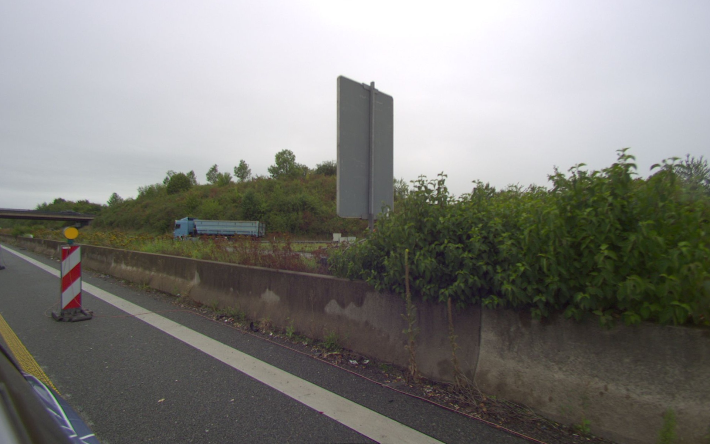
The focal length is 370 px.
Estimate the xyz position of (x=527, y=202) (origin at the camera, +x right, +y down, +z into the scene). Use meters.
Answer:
(1.66, -0.16, 3.44)

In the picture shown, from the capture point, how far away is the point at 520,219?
3439 millimetres

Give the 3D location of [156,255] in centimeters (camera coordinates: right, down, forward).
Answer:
(-475, 82, 906)

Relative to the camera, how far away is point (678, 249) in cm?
232

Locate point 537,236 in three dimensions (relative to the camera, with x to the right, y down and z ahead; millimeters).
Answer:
(1624, 130, 3192)

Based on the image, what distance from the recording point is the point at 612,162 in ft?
9.10

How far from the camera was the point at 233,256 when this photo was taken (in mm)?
7993

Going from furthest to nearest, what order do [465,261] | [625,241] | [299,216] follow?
[299,216], [465,261], [625,241]

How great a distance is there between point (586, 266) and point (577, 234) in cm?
25

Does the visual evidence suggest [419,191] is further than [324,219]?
No

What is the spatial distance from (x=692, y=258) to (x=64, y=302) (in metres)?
9.47

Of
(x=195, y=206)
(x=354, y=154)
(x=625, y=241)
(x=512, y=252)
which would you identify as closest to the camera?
(x=625, y=241)

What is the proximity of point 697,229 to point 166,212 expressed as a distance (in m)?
85.6

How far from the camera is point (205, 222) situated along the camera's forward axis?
5563 centimetres

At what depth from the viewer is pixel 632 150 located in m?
2.70

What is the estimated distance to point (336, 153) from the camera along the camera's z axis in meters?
5.16

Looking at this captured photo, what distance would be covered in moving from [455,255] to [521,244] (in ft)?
2.28

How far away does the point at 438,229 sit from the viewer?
145 inches

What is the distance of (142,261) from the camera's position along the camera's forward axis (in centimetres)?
968

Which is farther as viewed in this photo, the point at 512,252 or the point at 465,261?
the point at 465,261

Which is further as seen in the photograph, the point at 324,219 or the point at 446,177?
the point at 324,219

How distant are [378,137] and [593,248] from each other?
12.1ft

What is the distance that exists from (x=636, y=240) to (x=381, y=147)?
3.83 metres
